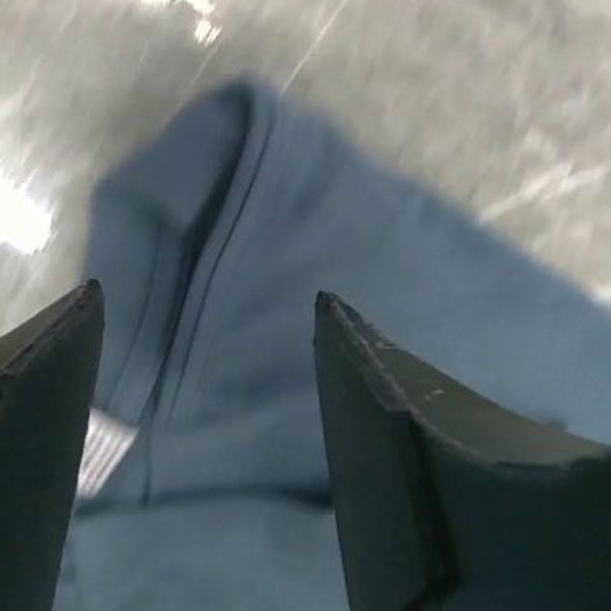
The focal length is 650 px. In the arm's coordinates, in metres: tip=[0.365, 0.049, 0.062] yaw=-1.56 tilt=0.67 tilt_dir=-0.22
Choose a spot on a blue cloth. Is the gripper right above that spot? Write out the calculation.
Blue cloth: at (248, 210)
Going straight down, the gripper lands at: (188, 252)
Gap right in the picture ≈ 0.017 m
Gap up in the picture ≈ 0.013 m
Picture right, in the arm's axes = (cos(yaw), sin(yaw)) = (cos(-1.56), sin(-1.56)) = (0.011, -1.000)
Picture up, in the arm's axes = (-sin(yaw), cos(yaw)) = (1.000, 0.011)
Move = gap right × picture right + gap up × picture up = 0.017 × (0.011, -1.000) + 0.013 × (1.000, 0.011) = (0.013, -0.017) m
Target = tip + move = (0.365, 0.049) + (0.013, -0.017) = (0.378, 0.032) m
Distance to move = √(0.013² + (-0.017)²) = 0.021 m
Lined up (within 0.02 m)? 0.021 ≥ 0.02, so no
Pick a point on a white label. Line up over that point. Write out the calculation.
White label: at (108, 439)
Going straight down, the gripper lands at: (188, 252)
Gap right in the picture ≈ -0.027 m
Gap up in the picture ≈ -0.064 m
Picture right, in the arm's axes = (cos(yaw), sin(yaw)) = (cos(-1.56), sin(-1.56)) = (0.011, -1.000)
Picture up, in the arm's axes = (-sin(yaw), cos(yaw)) = (1.000, 0.011)
Move = gap right × picture right + gap up × picture up = -0.027 × (0.011, -1.000) + (-0.064) × (1.000, 0.011) = (-0.064, 0.026) m
Target = tip + move = (0.365, 0.049) + (-0.064, 0.026) = (0.301, 0.075) m
Distance to move = √((-0.064)² + 0.026²) = 0.069 m
Lined up to begin with (within 0.02 m)? 0.069 ≥ 0.02, so no
